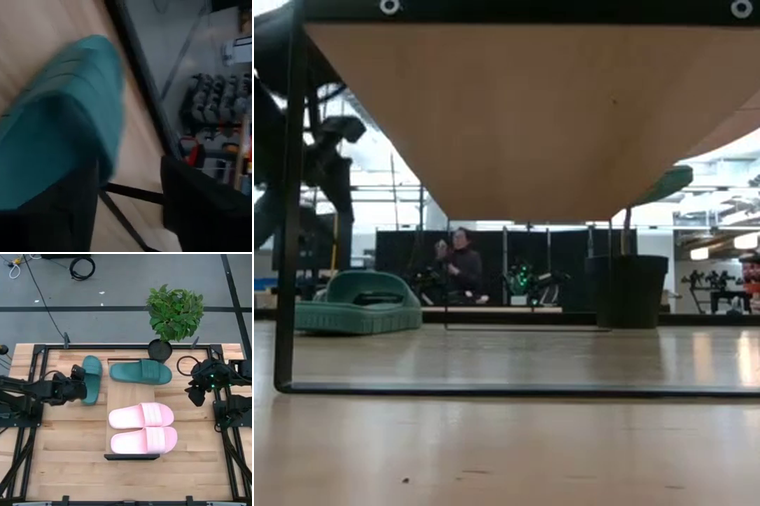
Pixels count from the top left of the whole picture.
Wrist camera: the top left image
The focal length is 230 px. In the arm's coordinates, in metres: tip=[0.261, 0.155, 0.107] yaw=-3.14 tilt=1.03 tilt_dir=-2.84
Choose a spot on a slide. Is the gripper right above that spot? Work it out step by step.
Slide: pixel (51, 119)
Where the gripper would land: (7, 148)
Error right in the picture ≈ 0.029 m
Error up in the picture ≈ 0.020 m
Picture right, in the arm's axes = (cos(yaw), sin(yaw)) = (cos(-3.14), sin(-3.14)) = (-1.000, -0.002)
Picture up, in the arm's axes = (-sin(yaw), cos(yaw)) = (0.002, -1.000)
Move = error right × picture right + error up × picture up = 0.029 × (-1.000, -0.002) + 0.020 × (0.002, -1.000) = (-0.029, -0.020) m
Goal = tip + move = (0.261, 0.155) + (-0.029, -0.020) = (0.232, 0.135) m
Length of the move = √((-0.029)² + (-0.020)²) = 0.035 m
Lined up (within 0.02 m)? 0.035 ≥ 0.02, so no
